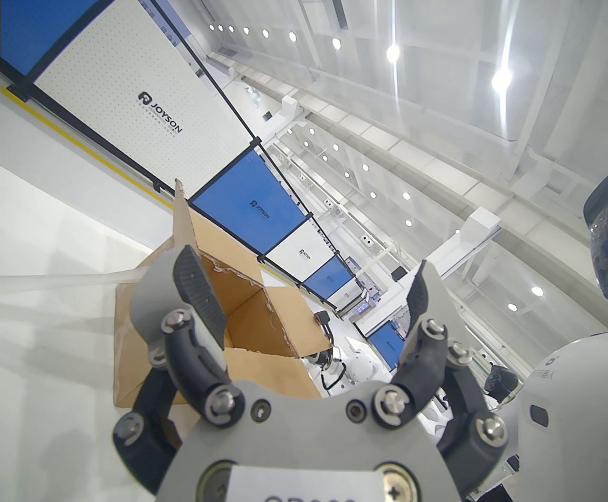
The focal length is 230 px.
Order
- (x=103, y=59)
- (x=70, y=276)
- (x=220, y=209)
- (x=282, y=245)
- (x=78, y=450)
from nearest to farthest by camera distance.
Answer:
(x=78, y=450) < (x=70, y=276) < (x=103, y=59) < (x=220, y=209) < (x=282, y=245)

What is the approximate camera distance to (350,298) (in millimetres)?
6321

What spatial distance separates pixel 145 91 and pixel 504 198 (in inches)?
242.26

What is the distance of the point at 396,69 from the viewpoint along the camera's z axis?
461.2 cm

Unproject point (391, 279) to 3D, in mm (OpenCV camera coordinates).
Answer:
(2538, 852, 6909)

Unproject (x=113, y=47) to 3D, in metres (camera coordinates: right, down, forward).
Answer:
(-1.416, -1.485, 1.481)

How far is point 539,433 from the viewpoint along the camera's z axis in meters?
0.276

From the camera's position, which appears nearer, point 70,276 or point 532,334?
point 70,276

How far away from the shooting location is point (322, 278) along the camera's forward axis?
5115mm

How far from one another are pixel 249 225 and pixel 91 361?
299.2 centimetres

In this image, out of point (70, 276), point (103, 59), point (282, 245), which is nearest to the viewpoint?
point (70, 276)

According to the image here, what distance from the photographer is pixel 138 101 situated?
5.812ft

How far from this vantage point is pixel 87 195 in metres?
1.461

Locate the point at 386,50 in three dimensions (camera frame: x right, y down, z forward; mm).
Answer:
(1606, -4156, 4443)

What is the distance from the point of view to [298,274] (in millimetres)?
4616

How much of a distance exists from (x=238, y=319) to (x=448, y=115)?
5.861m

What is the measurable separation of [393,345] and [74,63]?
23.666 ft

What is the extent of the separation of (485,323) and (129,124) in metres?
8.418

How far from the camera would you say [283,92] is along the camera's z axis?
714.8 cm

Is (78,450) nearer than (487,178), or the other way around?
(78,450)

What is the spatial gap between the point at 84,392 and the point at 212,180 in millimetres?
2574

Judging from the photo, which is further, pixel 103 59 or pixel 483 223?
pixel 483 223

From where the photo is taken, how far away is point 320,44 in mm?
5513
